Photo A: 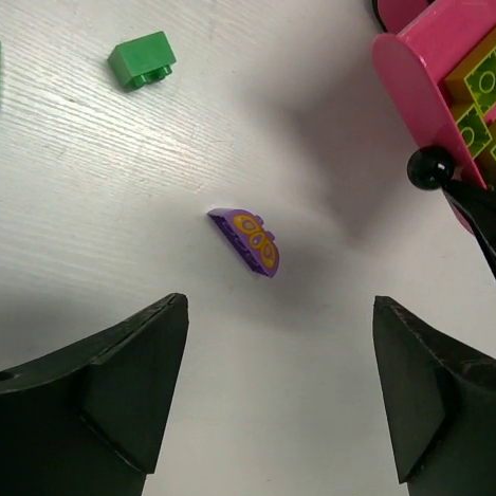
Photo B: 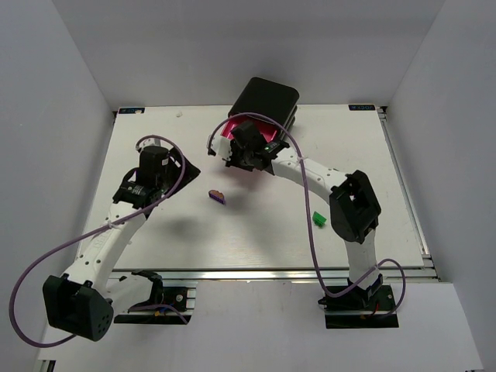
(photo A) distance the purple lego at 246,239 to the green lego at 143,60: 133 millimeters
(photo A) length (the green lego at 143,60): 41 millimeters
